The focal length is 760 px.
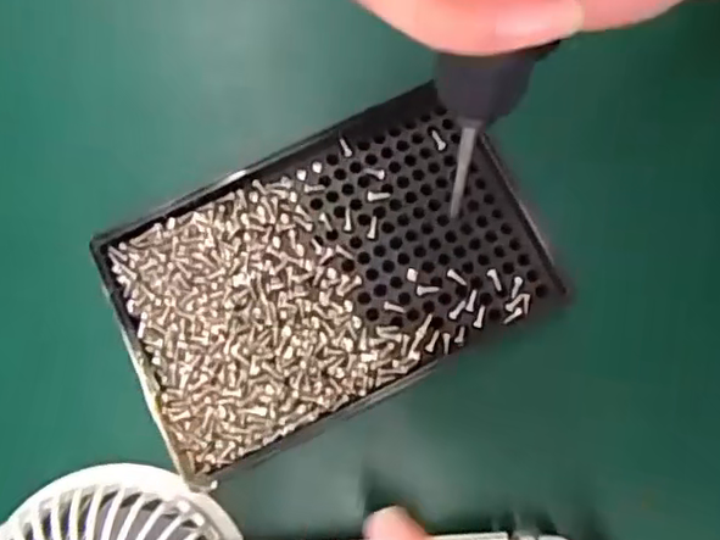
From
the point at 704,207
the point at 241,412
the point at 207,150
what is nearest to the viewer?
the point at 241,412

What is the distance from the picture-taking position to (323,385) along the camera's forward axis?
9.62 inches

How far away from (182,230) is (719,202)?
240mm

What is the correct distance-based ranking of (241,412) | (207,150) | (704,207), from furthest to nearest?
(207,150) → (704,207) → (241,412)

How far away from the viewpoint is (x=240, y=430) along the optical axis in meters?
0.24

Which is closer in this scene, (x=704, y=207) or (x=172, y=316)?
(x=172, y=316)

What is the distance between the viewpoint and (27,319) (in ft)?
1.19

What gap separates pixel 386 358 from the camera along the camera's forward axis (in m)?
0.25

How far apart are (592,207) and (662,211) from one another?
0.03m

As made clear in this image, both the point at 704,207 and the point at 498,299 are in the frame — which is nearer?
the point at 498,299

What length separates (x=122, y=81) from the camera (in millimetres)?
367

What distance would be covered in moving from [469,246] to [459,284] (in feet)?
0.05

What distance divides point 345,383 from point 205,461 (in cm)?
5.0

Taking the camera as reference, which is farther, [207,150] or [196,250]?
[207,150]

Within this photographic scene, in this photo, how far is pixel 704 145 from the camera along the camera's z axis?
1.129 feet

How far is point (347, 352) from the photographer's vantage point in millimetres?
248

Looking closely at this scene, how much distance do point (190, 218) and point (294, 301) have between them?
4.5 centimetres

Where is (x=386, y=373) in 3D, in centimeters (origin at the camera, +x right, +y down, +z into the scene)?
(0.9, 3.4, 24.7)

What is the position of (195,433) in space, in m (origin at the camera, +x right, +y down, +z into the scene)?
(-0.052, 0.051, 0.238)

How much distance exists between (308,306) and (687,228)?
0.20m

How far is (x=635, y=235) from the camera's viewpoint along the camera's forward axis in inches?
14.14

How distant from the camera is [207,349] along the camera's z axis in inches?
9.52

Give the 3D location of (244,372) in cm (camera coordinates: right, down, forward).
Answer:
(-3.7, 3.3, 24.2)
